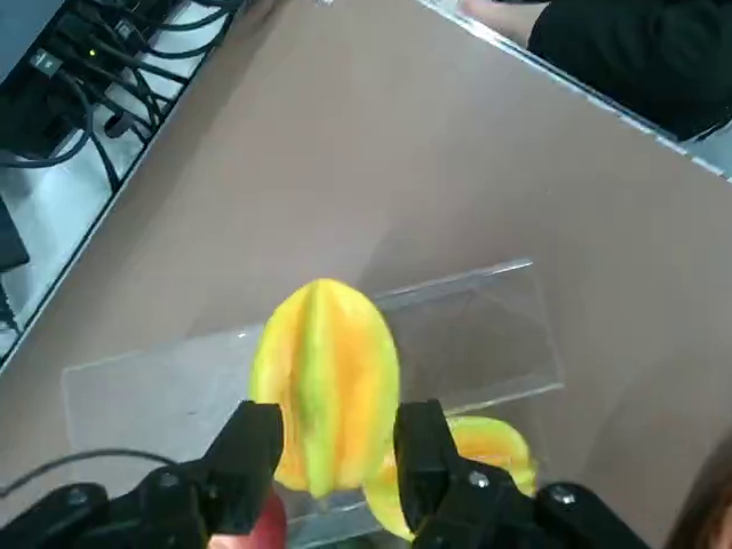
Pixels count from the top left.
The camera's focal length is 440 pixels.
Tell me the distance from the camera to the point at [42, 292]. 41.1 centimetres
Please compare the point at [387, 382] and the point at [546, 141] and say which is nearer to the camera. the point at [387, 382]
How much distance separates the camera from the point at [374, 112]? 42.5 centimetres
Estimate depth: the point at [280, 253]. 41.3 centimetres
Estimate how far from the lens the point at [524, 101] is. 42.8 centimetres
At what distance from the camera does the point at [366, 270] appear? 41.2 centimetres
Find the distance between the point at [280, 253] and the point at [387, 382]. 23.3 centimetres
